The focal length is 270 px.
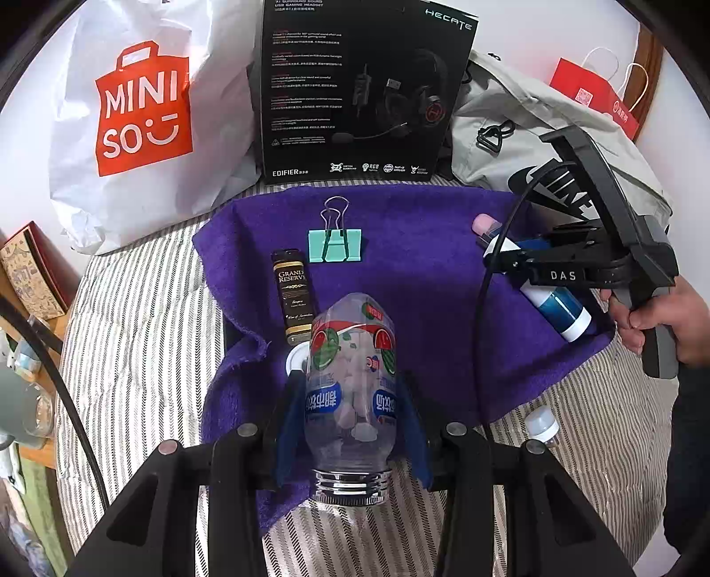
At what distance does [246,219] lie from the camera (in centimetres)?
20.7

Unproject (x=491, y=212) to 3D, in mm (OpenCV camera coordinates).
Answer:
(166, -111, 275)

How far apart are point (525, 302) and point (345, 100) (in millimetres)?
265

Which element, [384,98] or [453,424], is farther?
[384,98]

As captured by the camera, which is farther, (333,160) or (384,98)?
(333,160)

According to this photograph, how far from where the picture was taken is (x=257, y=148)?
24.7cm

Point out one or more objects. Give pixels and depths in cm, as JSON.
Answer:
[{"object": "striped bed", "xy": [142, 333], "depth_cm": 17.1}, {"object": "dark small bottle", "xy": [293, 302], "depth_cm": 18.5}, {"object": "teal binder clip", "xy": [335, 245], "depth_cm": 21.2}, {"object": "white roll", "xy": [295, 362], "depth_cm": 14.2}, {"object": "small white-capped bottle", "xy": [542, 424], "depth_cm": 14.6}, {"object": "purple towel", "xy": [422, 275], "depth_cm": 22.4}]

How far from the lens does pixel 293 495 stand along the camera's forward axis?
0.125 m

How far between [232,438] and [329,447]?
0.034 m

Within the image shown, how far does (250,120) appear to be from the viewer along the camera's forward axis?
205 millimetres

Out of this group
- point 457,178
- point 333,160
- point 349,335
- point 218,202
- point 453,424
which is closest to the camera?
point 453,424

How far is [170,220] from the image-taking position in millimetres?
211

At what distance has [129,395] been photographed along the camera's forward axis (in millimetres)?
144

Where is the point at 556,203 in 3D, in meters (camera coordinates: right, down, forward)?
(0.255, -0.130, 0.247)

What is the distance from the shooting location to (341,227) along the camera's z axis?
23.8 cm

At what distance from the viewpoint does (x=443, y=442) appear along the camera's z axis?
0.242 feet

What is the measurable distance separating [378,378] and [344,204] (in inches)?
7.24

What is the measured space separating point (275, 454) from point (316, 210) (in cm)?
20.5
